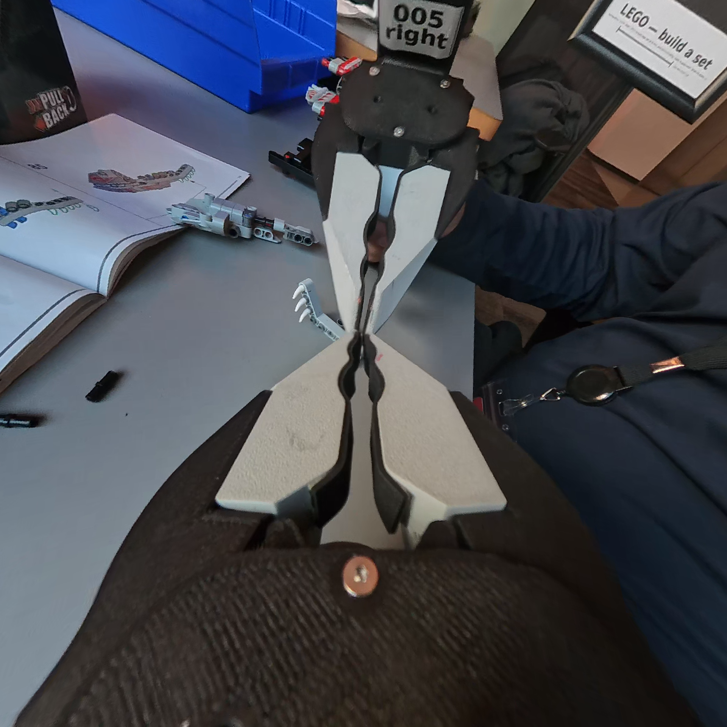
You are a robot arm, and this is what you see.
depth check: the spot at pixel 520,190 vs the spot at pixel 609,123, which is farther
The spot at pixel 609,123
How far off is the spot at pixel 30,106 from whoever took this picture? Answer in cm.
21.5 centimetres
i need the depth for the spot at pixel 27,677
Answer in cm.
9.8 centimetres
